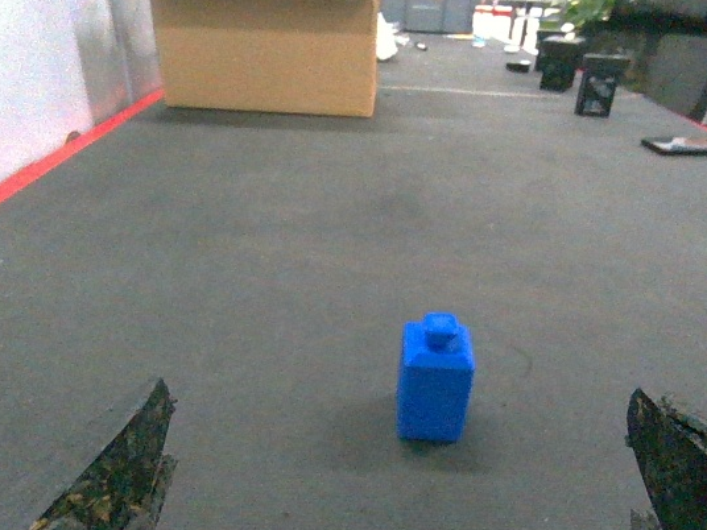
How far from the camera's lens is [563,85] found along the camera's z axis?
153.4 cm

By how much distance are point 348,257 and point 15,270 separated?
35.1cm

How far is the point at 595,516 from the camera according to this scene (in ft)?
1.06

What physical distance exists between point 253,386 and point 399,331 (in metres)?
0.14

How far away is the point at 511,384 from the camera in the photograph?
0.42 metres

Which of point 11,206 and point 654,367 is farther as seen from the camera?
point 11,206

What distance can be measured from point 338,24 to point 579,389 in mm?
888

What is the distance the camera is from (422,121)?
114.7 cm

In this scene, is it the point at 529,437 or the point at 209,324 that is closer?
the point at 529,437

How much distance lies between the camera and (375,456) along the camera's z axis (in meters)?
0.36

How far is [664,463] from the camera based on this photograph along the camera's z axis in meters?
0.09

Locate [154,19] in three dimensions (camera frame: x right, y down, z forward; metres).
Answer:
(-0.395, -0.491, 1.079)

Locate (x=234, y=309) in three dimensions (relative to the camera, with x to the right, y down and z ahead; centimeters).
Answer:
(-11.3, 4.2, 50.5)

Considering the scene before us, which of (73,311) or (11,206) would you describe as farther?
(11,206)

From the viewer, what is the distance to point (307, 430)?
375 millimetres

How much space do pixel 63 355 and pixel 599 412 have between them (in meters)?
0.43

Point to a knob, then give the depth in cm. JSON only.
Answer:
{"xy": [441, 324], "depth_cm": 34.2}

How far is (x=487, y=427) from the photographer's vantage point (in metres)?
0.38
